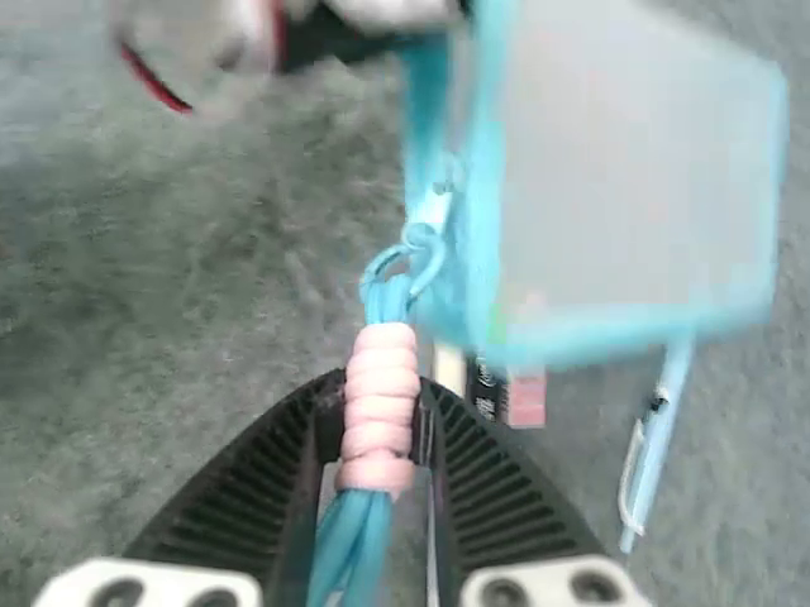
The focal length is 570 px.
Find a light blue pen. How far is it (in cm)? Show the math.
Position in the image: (648, 449)
Edges: (620, 549), (677, 343)
Span in the image = √((677 - 620)² + (549 - 343)²) = 214 px
Physical span ≈ 10.0 cm
Depth = focal length × physical span / span in the image = 570 × 10.0 / 214 = 26.6 cm
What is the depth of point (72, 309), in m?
0.22
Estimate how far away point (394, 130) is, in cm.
25.7
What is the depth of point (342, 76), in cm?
25.5
